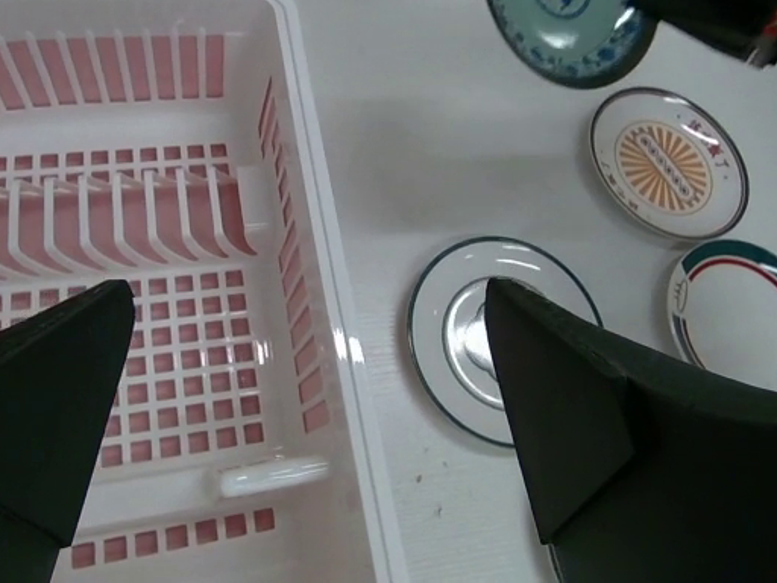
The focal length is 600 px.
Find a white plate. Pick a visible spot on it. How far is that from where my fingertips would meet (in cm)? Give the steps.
Where the fingertips would meet: pixel (304, 291), depth ≈ 14.9 cm
White plate: pixel (665, 158), depth ≈ 62.0 cm
Ahead = object depth - fingertip depth = 62.0 - 14.9 = 47.1 cm
Right of the fingertips ≈ 36.2 cm
Down from the fingertips ≈ -8.8 cm
Distance = sqrt(ahead^2 + right^2 + down^2) = sqrt(47.1^2 + 36.2^2 + (-8.8)^2) = 60.1 cm
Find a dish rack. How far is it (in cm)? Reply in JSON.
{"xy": [52, 135], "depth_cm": 49.1}
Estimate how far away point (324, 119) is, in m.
0.570
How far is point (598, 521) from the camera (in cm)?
8.8
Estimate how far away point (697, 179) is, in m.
0.616
